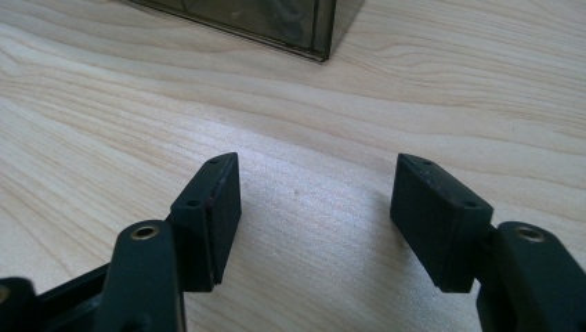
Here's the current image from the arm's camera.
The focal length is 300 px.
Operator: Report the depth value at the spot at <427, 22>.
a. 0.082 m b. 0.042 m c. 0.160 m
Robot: c.
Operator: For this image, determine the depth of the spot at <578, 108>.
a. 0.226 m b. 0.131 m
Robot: b.
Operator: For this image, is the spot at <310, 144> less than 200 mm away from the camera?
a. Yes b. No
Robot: a.
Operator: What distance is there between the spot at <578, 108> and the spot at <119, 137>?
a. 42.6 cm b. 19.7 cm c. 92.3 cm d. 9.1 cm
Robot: b.
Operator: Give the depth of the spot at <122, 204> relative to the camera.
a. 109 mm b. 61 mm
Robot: a.
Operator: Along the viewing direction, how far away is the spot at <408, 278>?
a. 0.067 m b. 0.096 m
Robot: b.
